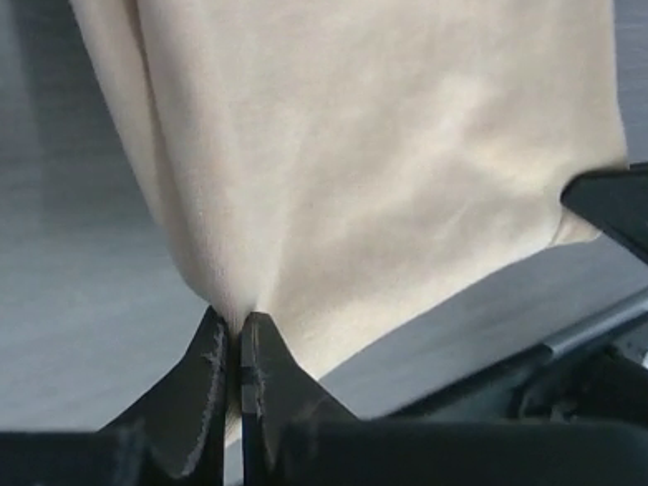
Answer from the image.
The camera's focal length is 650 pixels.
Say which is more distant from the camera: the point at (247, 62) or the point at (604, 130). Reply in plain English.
That would be the point at (604, 130).
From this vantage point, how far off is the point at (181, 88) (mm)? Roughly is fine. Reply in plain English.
161 millimetres or so.
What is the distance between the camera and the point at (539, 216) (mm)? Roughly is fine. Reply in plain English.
It's about 264 millimetres away.
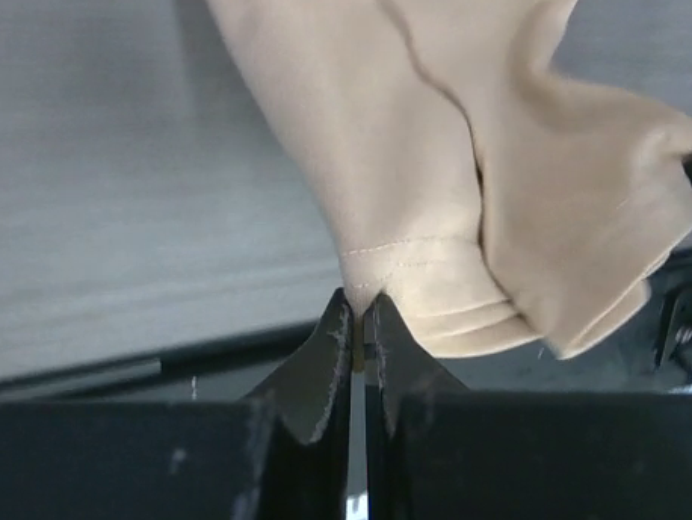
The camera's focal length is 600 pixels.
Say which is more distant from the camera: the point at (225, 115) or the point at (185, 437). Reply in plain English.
That would be the point at (225, 115).
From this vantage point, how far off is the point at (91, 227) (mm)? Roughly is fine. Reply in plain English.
245 millimetres or so.
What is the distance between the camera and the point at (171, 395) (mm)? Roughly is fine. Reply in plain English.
It's about 286 millimetres away.
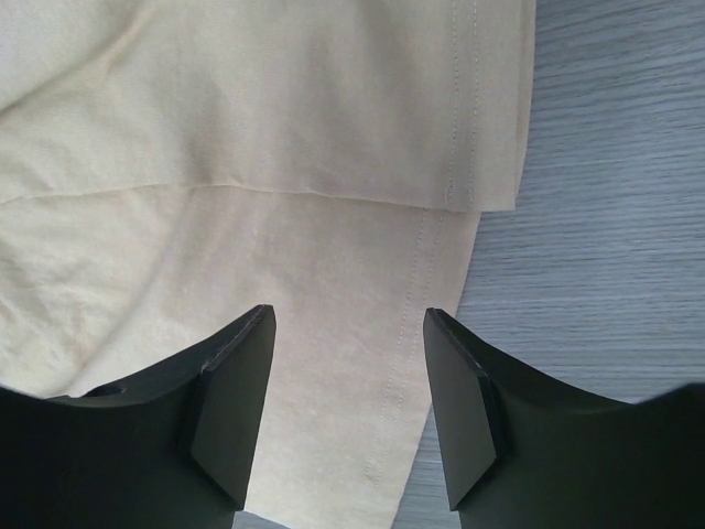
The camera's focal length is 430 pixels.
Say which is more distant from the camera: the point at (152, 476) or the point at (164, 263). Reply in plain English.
That would be the point at (164, 263).
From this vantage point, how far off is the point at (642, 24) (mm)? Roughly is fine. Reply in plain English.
134 millimetres or so.
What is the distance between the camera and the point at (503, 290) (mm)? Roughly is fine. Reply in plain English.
It's about 174 millimetres away.
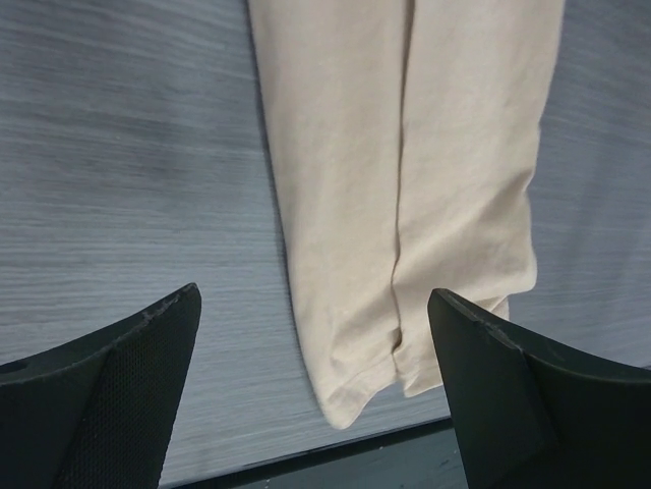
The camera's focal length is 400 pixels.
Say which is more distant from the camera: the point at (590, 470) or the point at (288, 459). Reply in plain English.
That would be the point at (288, 459).
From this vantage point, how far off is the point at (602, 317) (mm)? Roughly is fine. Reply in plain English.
456 millimetres or so.
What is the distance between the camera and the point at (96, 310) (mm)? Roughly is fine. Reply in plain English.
It's about 200 millimetres away.
